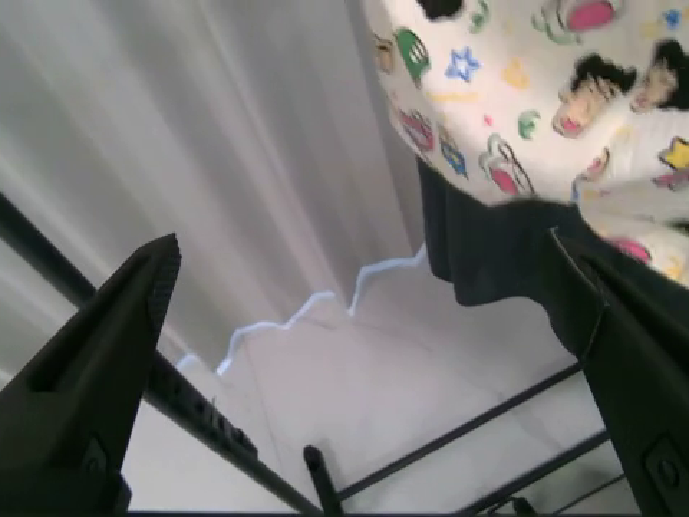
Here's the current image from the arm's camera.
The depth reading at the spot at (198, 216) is 40.9 in.
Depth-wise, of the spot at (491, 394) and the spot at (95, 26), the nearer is the spot at (95, 26).
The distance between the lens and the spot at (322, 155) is 42.1 in.
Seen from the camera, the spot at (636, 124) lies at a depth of 12.3 in.
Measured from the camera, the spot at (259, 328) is 52.8 in away.
